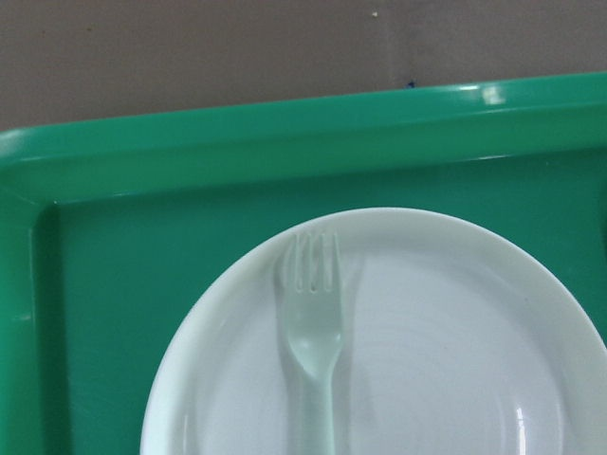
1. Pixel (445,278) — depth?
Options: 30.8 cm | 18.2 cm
18.2 cm
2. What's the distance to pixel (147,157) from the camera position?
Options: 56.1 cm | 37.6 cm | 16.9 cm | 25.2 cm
16.9 cm
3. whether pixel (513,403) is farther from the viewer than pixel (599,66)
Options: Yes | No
No
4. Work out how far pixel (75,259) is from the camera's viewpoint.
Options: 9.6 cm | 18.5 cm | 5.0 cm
18.5 cm
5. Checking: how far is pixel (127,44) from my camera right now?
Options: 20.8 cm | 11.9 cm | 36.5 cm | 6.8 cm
20.8 cm
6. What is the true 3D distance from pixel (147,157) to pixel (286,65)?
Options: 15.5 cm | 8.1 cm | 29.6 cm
8.1 cm
